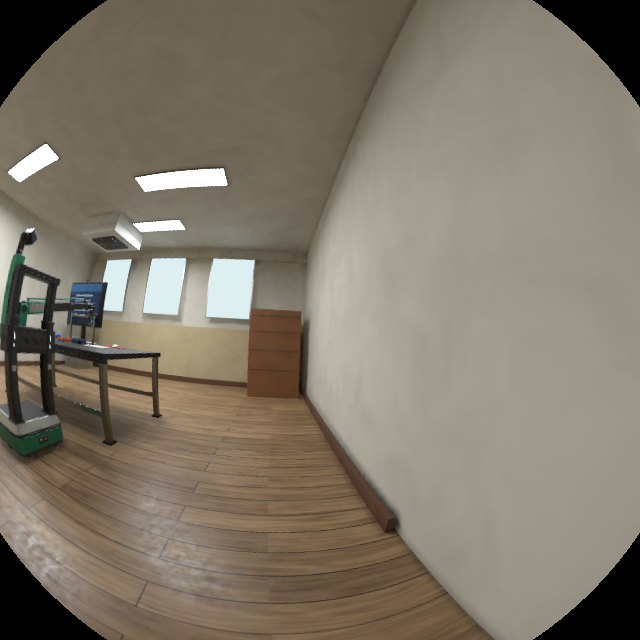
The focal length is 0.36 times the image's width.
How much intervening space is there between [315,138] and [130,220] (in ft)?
12.087

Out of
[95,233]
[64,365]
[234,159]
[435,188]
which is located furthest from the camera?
[64,365]

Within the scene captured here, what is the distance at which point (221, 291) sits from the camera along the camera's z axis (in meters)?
4.623

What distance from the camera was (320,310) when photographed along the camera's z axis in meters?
3.094

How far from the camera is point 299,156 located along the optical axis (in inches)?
85.47

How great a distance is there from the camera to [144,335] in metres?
4.223

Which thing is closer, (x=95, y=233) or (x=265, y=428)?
(x=265, y=428)

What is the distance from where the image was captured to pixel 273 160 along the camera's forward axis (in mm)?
2223

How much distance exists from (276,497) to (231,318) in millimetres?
4040

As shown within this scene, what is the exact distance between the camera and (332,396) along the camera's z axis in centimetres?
217.5

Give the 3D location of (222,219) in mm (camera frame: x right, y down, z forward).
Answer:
(-1686, -1738, 3507)

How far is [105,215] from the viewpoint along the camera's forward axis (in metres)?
2.599

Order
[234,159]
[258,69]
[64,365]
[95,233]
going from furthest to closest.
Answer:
[64,365] > [95,233] > [234,159] > [258,69]

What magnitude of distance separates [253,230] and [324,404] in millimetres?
3267

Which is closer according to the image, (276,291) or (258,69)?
(258,69)

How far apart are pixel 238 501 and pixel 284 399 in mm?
2844

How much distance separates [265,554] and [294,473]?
786 mm

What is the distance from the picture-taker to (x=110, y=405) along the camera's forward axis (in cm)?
187.7

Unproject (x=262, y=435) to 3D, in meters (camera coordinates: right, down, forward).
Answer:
(-0.569, 1.142, 2.049)

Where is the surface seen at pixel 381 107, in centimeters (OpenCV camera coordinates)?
(44.3, -153.1, 112.8)

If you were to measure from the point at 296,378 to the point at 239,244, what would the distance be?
9.831 feet

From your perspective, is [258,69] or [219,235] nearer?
[258,69]

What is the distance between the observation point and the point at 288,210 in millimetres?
3337
